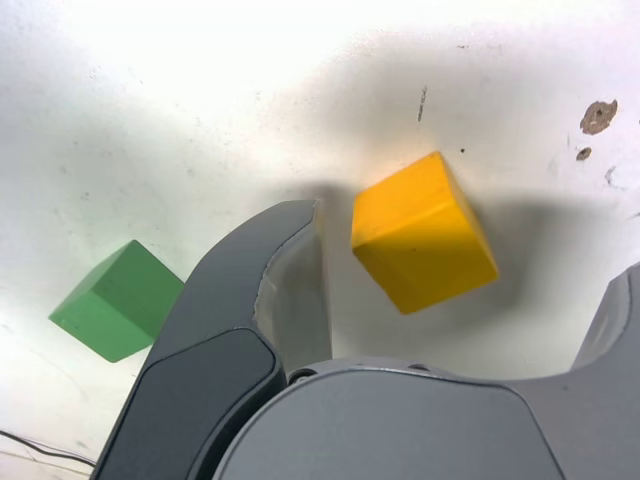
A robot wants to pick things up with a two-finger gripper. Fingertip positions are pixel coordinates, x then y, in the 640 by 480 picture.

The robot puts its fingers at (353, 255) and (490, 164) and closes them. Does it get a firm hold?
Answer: Yes

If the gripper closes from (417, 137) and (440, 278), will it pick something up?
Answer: Yes

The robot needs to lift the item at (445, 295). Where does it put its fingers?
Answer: [[346, 276], [515, 153]]

